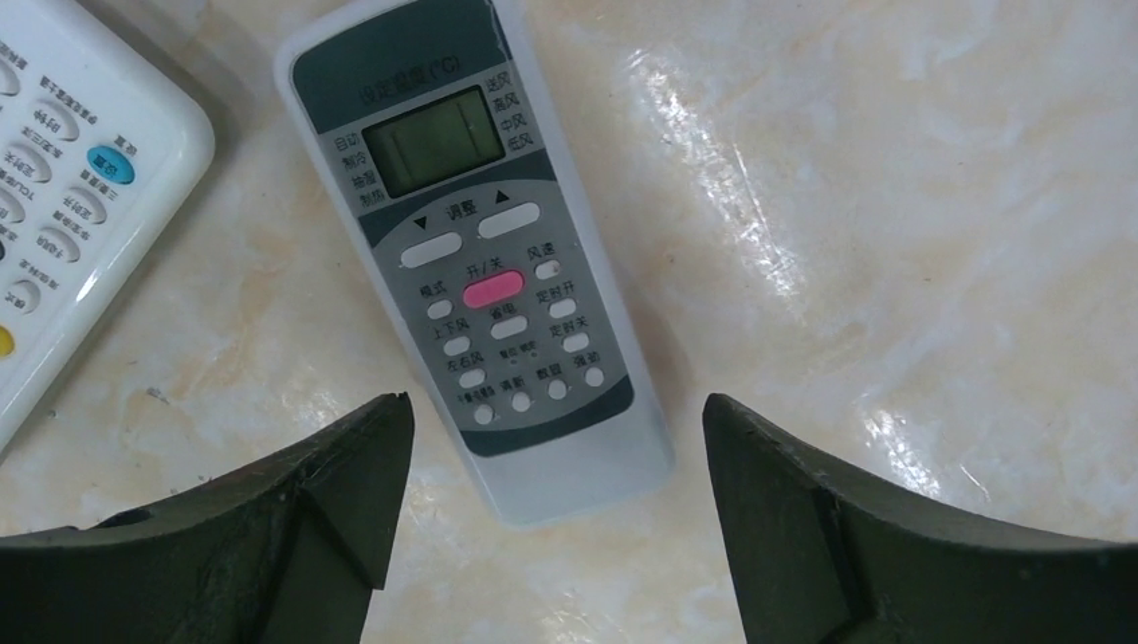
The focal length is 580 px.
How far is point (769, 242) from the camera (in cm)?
15.0
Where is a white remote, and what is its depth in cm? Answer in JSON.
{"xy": [67, 188], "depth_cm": 12.0}
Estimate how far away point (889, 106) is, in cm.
14.0
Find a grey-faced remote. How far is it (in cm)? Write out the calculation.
Pixel: (470, 269)
Endpoints: (377, 289), (591, 215)
Size in pixels = sqrt((591 - 377)**2 + (289 - 215)**2) = 226 px
Real size ~ 5.2 cm
Distance from the camera = focal length * real size / size in pixels = 580 * 5.2 / 226 = 13.3 cm
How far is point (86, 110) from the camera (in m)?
0.116
